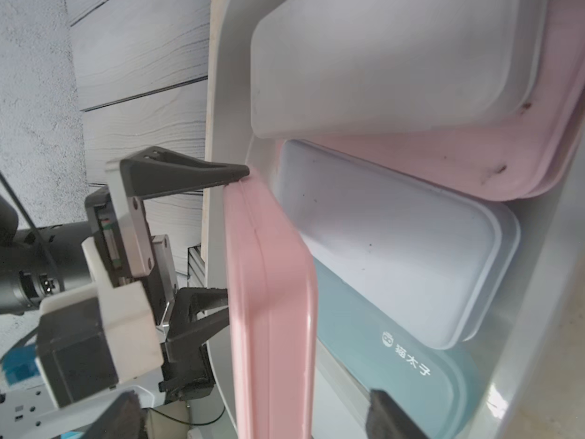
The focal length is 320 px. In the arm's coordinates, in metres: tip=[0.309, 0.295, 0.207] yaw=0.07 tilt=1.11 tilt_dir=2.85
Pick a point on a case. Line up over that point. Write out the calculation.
Case: pixel (268, 309)
Going straight down, the gripper lands at: (469, 316)
Gap right in the image ≈ -0.015 m
Gap up in the image ≈ 0.017 m
Image right, in the arm's axes = (cos(yaw), sin(yaw)) = (cos(0.07), sin(0.07)) = (0.998, 0.070)
Image up, in the arm's axes = (-sin(yaw), cos(yaw)) = (-0.070, 0.998)
Move = gap right * image right + gap up * image up = -0.015 * (0.998, 0.070) + 0.017 * (-0.070, 0.998) = (-0.016, 0.016) m
Target = tip + move = (0.309, 0.295) + (-0.016, 0.016) = (0.293, 0.311) m
Distance to move = sqrt((-0.016)^2 + 0.016^2) = 0.023 m
Lined up before the move (within 0.02 m)? 0.023 >= 0.02, so no
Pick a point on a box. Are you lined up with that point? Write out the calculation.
Box: pixel (228, 65)
Going straight down, the gripper lands at: (469, 316)
Gap right in the image ≈ -0.249 m
Gap up in the image ≈ 0.165 m
Image right, in the arm's axes = (cos(yaw), sin(yaw)) = (cos(0.07), sin(0.07)) = (0.998, 0.070)
Image up, in the arm's axes = (-sin(yaw), cos(yaw)) = (-0.070, 0.998)
Move = gap right * image right + gap up * image up = -0.249 * (0.998, 0.070) + 0.165 * (-0.070, 0.998) = (-0.260, 0.147) m
Target = tip + move = (0.309, 0.295) + (-0.260, 0.147) = (0.049, 0.442) m
Distance to move = sqrt((-0.260)^2 + 0.147^2) = 0.299 m
Lined up (within 0.02 m)? 0.299 >= 0.02, so no
